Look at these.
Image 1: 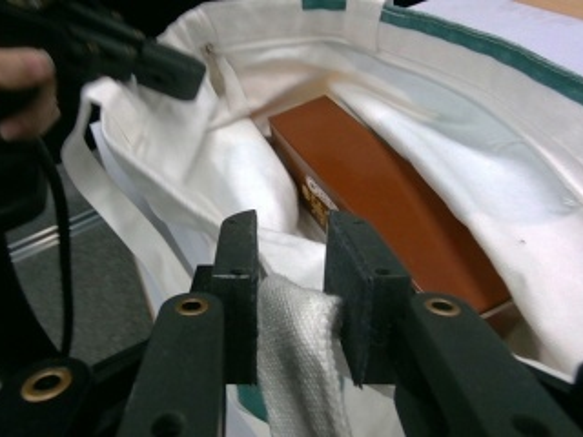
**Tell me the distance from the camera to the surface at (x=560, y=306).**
~17.8 cm.

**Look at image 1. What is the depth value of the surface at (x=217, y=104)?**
~29.9 cm.

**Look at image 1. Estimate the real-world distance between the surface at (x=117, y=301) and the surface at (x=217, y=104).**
~89.9 cm.

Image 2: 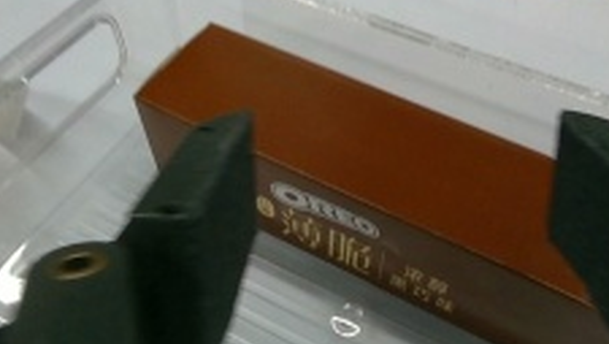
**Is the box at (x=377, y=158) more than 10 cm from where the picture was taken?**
Yes.

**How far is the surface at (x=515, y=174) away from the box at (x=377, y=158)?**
~4.6 cm.

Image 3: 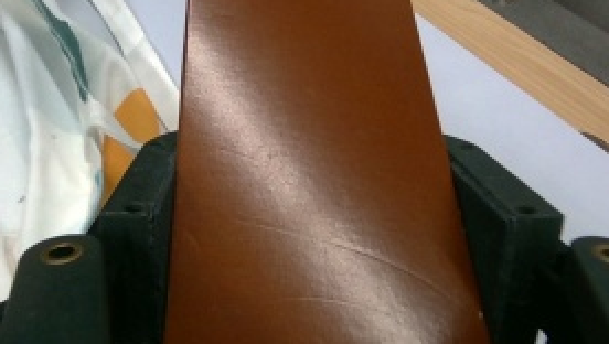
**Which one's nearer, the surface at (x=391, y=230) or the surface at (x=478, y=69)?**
The surface at (x=391, y=230).

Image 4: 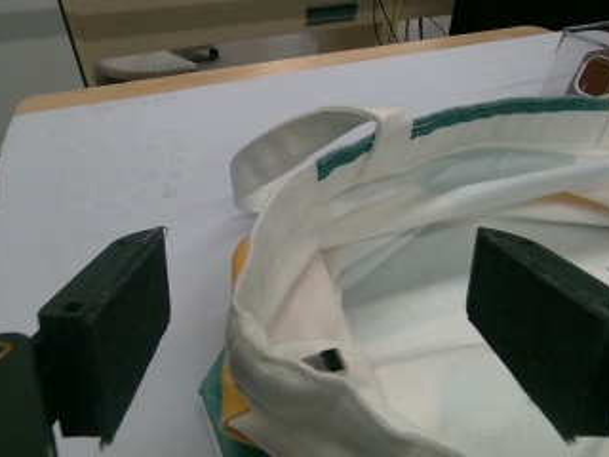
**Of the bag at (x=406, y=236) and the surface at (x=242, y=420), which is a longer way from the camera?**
The bag at (x=406, y=236).

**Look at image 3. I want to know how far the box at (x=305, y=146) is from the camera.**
~8.7 cm.

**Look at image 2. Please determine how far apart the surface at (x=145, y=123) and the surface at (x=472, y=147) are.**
~11.9 cm.

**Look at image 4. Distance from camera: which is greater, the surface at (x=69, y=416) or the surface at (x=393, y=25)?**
The surface at (x=393, y=25).

